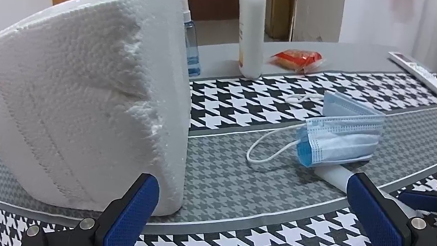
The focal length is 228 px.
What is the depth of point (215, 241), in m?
0.149
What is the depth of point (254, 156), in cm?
22.4
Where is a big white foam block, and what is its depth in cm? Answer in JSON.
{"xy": [84, 102], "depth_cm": 9.3}
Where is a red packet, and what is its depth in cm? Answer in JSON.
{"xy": [296, 58], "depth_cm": 37.8}
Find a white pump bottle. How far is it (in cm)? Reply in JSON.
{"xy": [251, 28], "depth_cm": 30.7}
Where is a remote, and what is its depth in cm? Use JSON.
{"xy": [420, 74], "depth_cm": 37.7}
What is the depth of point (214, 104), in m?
0.296
